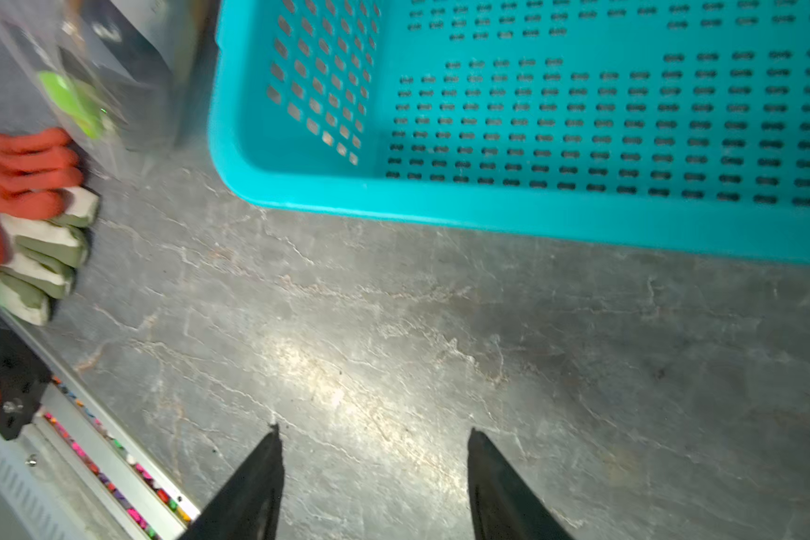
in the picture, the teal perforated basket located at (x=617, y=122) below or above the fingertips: Above
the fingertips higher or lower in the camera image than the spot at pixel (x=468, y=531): Higher
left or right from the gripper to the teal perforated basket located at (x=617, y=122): Right
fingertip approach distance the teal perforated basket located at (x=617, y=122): 0.135 m
